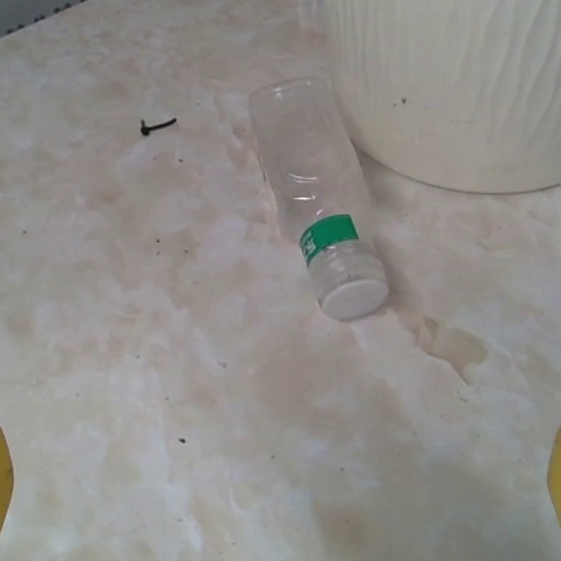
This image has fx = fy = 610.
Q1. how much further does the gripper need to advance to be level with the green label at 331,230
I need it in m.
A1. The green label at 331,230 is 0.234m ahead.

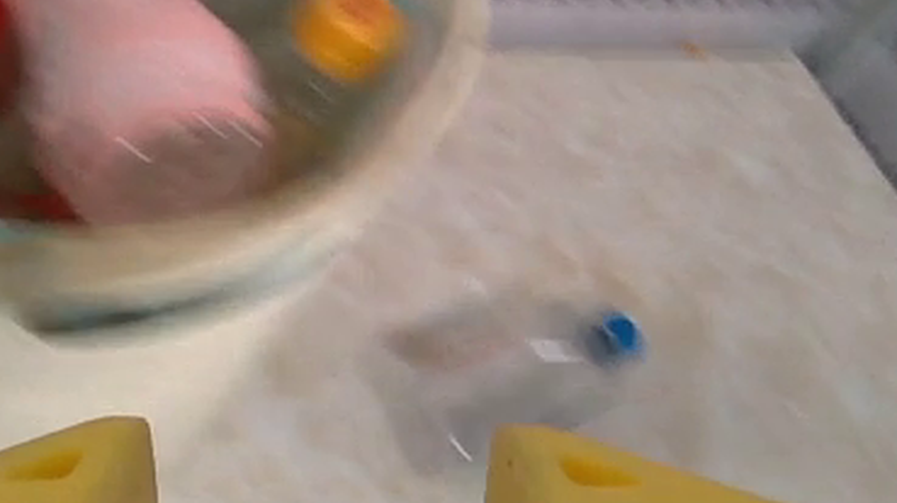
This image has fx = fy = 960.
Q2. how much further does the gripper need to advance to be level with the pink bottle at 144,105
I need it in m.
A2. The pink bottle at 144,105 is 0.155m ahead.

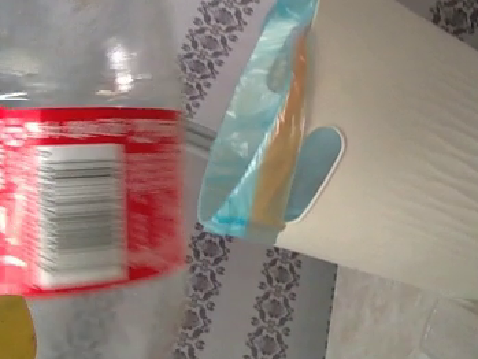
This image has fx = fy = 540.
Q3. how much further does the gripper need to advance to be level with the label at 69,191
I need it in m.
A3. The label at 69,191 is 0.041m ahead.

